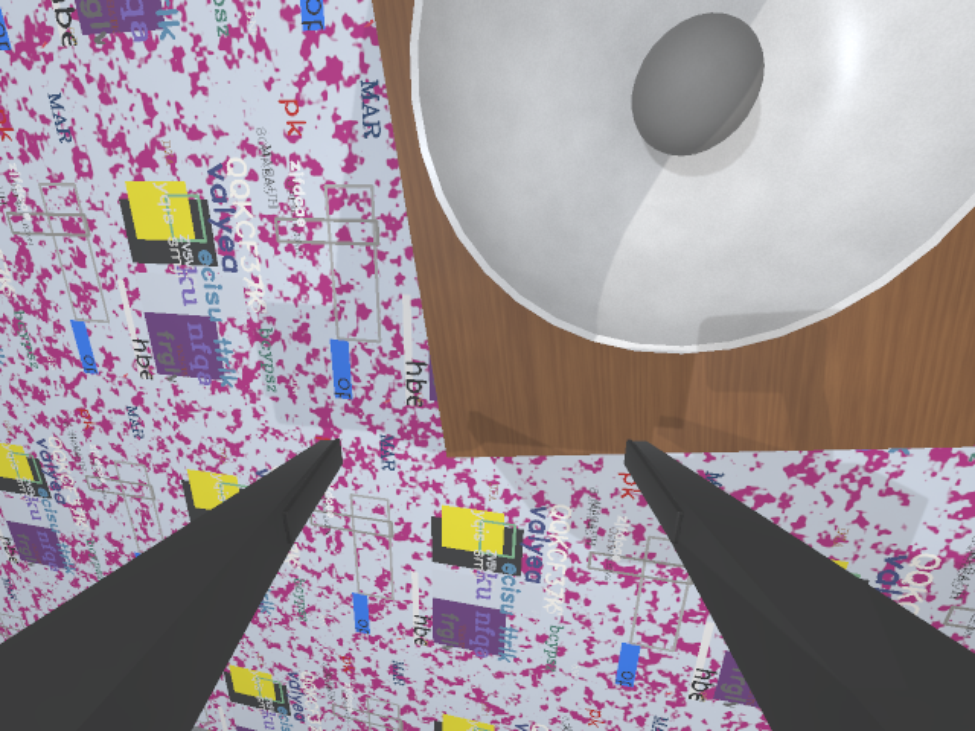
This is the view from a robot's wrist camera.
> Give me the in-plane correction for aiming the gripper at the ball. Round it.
7 centimetres right, then 12 centimetres up
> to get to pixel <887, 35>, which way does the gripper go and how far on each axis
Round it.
14 centimetres right, then 14 centimetres up, then 4 centimetres forward
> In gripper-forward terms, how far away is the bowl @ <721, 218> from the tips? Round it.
6 centimetres
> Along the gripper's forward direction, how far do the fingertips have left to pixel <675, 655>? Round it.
5 centimetres
